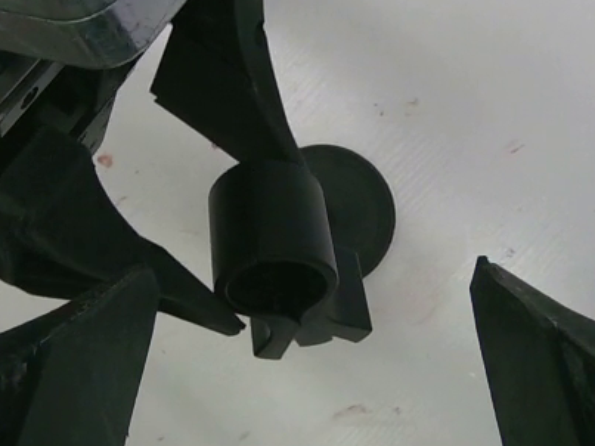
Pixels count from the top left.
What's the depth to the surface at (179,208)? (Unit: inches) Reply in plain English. Relative to the camera, the surface at (179,208) sits at a depth of 18.1 inches.
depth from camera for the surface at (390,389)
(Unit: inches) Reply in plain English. Seen from the camera, the surface at (390,389) lies at a depth of 17.2 inches.
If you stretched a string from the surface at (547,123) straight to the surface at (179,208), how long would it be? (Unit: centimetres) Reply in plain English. The surface at (179,208) lies at a distance from the surface at (547,123) of about 28.9 centimetres.
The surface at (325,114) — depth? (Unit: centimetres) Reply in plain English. Looking through the camera, the surface at (325,114) is about 44.5 centimetres away.
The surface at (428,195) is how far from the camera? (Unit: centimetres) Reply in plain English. In camera coordinates, the surface at (428,195) has a depth of 43.4 centimetres.
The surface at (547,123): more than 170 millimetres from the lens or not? Yes.
